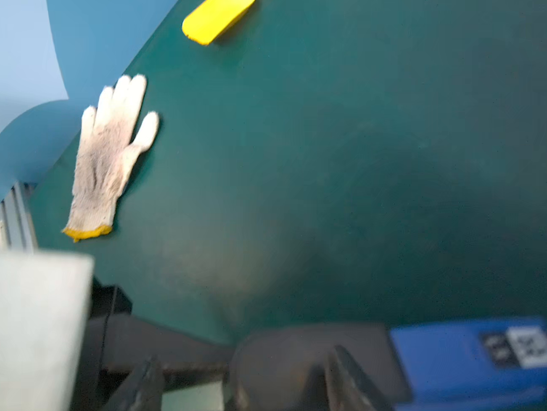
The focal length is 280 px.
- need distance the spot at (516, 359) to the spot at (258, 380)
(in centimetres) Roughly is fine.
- 11 centimetres
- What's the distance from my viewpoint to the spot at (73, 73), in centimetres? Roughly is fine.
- 40 centimetres
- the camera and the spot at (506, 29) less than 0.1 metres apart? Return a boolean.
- false
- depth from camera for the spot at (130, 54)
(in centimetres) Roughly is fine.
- 43 centimetres
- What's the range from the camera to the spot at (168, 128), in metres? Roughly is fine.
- 0.33 metres
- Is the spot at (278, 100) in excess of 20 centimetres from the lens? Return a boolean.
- true
